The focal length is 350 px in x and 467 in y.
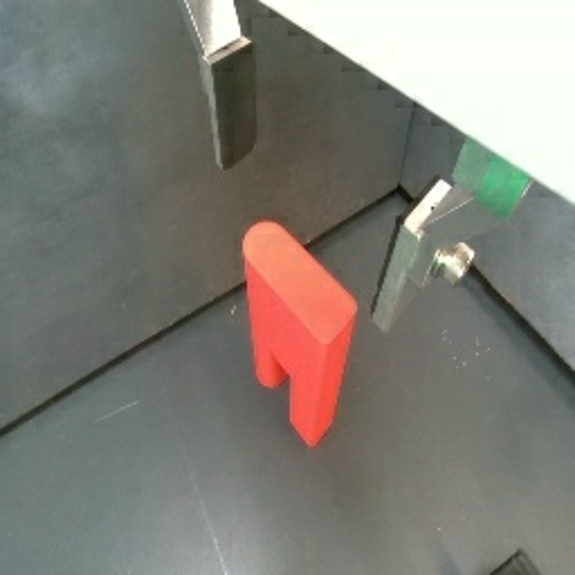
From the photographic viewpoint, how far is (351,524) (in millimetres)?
210

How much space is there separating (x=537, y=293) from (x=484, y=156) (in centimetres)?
22.3

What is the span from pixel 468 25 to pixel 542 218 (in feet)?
0.851

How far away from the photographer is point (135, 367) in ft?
0.847

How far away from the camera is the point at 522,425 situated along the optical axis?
0.236 m

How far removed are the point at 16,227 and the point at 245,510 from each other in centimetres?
19.7

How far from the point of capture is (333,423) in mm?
239

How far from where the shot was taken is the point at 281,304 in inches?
6.56

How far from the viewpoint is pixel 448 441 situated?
0.761 ft

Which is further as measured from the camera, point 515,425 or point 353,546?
point 515,425

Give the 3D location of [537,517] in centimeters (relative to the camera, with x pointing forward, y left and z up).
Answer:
(21.0, -15.5, -10.3)

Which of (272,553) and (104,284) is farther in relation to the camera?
(104,284)

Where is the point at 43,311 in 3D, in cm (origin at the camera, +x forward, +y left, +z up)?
(23.2, 15.8, -1.1)

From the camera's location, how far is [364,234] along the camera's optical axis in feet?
1.046

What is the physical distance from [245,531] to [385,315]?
0.463ft

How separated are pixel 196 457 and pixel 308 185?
0.596 ft

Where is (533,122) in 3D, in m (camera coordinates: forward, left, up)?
(0.061, -0.045, 0.022)

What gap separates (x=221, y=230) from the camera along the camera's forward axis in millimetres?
273

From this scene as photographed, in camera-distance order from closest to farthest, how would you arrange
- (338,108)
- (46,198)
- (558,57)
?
(558,57)
(46,198)
(338,108)

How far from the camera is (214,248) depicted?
0.894 feet

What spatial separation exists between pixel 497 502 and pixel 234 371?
0.592 ft

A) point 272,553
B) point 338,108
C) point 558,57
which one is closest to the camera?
point 558,57
